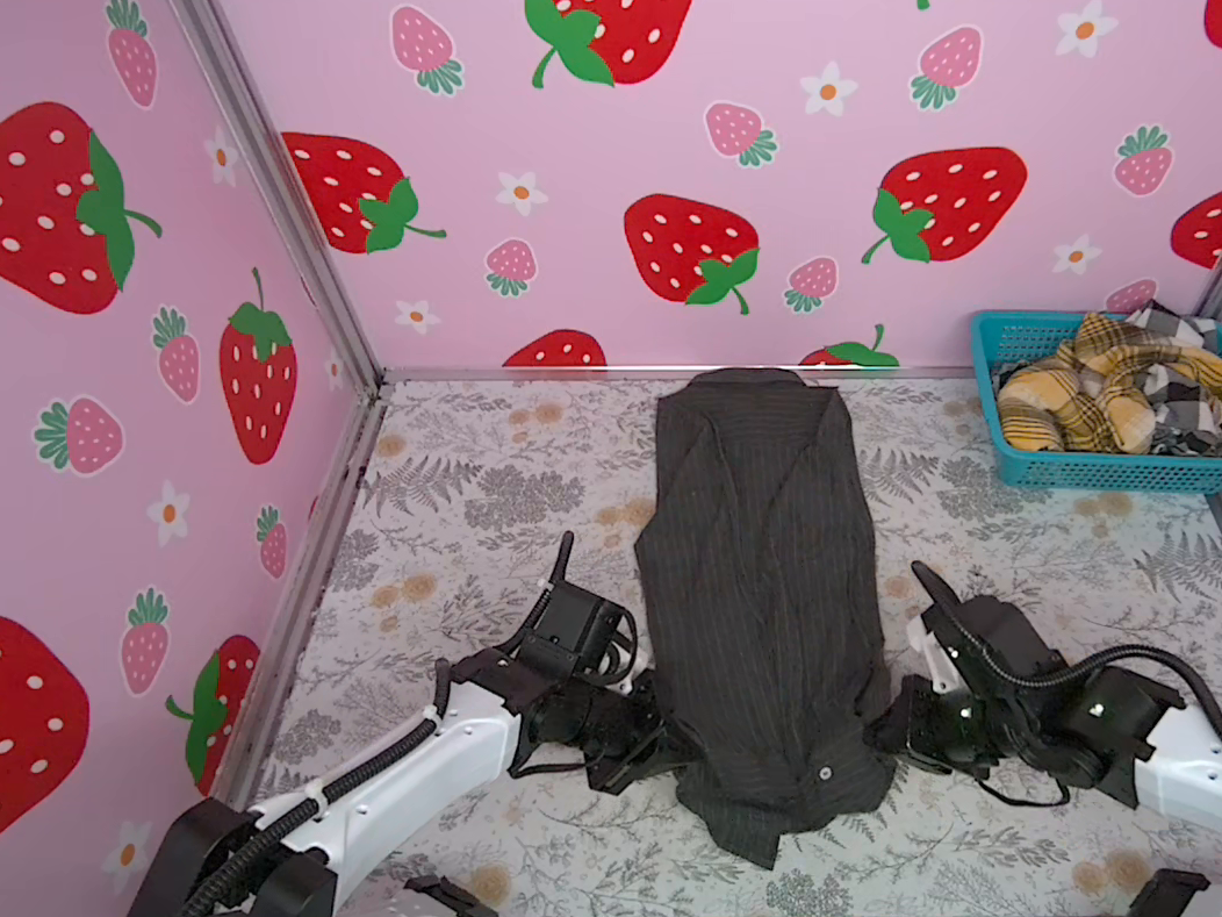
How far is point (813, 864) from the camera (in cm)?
82.0
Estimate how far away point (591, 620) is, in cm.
70.4
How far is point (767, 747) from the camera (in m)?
0.872
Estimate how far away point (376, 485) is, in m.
1.108
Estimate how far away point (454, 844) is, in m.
0.832
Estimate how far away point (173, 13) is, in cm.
84.1
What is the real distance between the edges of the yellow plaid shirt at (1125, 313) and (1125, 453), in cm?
22.5
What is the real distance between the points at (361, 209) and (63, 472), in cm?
48.9
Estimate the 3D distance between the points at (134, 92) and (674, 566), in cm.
71.7
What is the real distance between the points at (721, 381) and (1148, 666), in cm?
63.7
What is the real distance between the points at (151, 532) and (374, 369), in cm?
47.1
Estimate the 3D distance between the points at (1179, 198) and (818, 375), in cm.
51.0
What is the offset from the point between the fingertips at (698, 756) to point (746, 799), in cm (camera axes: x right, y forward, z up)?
4.6, 2.8, -5.3
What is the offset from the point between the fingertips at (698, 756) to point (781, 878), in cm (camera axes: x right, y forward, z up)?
7.9, -0.4, -11.6
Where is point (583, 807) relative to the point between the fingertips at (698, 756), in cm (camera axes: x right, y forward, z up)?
-11.8, 4.0, -6.6
